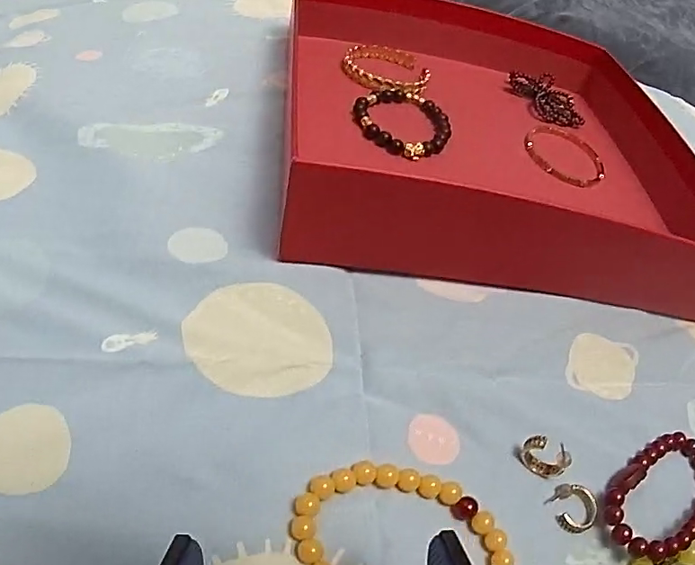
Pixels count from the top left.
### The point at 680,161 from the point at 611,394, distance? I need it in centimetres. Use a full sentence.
From the point at 680,161 to the point at 611,394 it is 18.3 cm.

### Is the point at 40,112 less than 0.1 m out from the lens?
Nope.

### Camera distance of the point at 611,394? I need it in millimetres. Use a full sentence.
In camera coordinates, the point at 611,394 has a depth of 212 mm.

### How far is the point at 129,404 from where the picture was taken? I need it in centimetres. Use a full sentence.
The point at 129,404 sits 16.8 cm from the camera.

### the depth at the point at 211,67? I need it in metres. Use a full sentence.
The point at 211,67 has a depth from the camera of 0.328 m.

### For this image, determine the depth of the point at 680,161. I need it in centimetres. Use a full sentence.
The point at 680,161 appears at a camera distance of 30.0 cm.

